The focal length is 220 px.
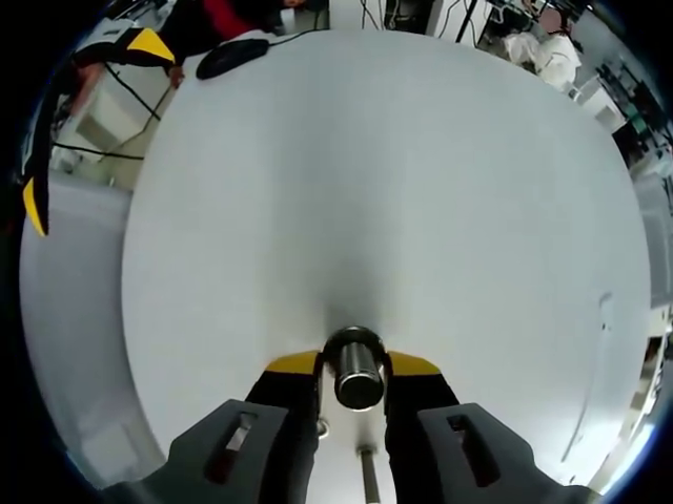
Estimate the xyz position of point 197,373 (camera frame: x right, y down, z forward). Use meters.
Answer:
(-0.118, 0.094, 0.133)

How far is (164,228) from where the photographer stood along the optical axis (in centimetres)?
15.3

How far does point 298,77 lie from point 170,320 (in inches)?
10.55

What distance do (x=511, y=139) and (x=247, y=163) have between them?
26.7 centimetres

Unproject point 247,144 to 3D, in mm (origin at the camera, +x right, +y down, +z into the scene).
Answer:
(-84, -98, 164)

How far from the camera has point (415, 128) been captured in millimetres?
165

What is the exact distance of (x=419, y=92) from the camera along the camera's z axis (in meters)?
0.174

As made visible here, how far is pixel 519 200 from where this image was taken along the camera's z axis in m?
0.154

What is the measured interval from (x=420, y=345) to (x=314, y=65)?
0.294 m

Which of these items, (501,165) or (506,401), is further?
(501,165)

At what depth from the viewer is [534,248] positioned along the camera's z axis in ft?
0.481

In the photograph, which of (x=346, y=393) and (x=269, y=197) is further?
(x=269, y=197)

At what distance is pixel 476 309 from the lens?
0.140 metres

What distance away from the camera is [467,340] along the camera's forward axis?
136 millimetres

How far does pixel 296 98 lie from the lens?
6.80 inches

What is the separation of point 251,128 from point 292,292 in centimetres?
15.1

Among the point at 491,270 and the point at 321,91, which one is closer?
the point at 491,270
